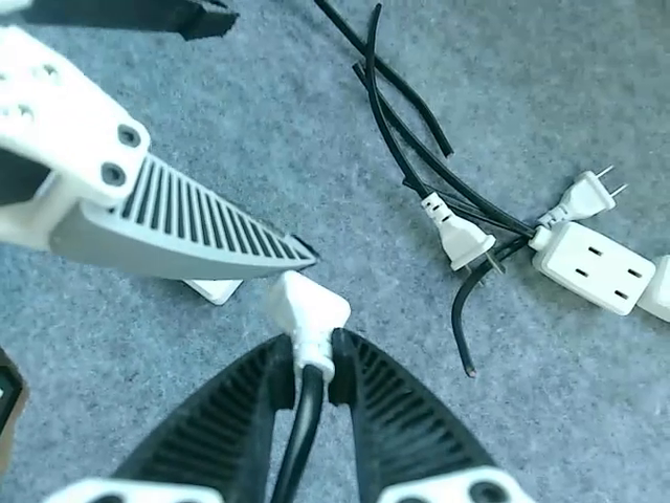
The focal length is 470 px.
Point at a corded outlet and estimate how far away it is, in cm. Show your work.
Position in the image: (605, 272)
Edges: (574, 291), (604, 236)
Size in pixels = √((604 - 574)² + (291 - 236)²) = 63 px
Actual size ≈ 3.0 cm
Distance = focal length · actual size / size in pixels = 470 · 3.0 / 63 = 22.4 cm
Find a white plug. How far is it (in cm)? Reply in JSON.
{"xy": [464, 240], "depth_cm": 23.0}
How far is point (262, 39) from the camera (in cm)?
25.9
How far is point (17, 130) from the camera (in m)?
0.08
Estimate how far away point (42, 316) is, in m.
0.21
